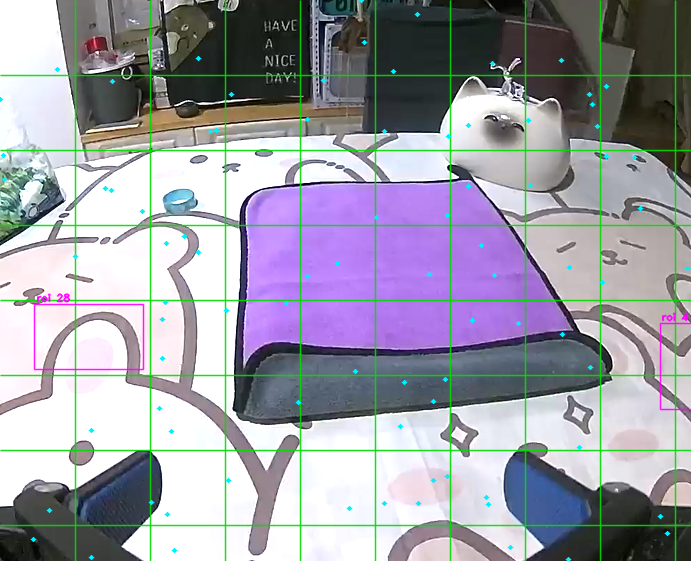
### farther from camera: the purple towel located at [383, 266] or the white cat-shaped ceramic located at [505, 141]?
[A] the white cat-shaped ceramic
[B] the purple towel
A

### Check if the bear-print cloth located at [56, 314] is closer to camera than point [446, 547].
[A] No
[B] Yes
A

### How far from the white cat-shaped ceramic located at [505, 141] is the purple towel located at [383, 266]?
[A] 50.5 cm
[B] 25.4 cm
B

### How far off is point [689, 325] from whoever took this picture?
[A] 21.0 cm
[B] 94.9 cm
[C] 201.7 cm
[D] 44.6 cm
D

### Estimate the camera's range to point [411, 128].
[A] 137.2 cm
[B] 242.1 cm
A

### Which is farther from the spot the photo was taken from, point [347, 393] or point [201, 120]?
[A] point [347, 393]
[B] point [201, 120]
B

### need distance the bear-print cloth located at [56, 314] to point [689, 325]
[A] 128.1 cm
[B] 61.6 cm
B

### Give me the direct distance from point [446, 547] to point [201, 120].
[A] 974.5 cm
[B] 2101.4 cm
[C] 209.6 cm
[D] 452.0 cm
C

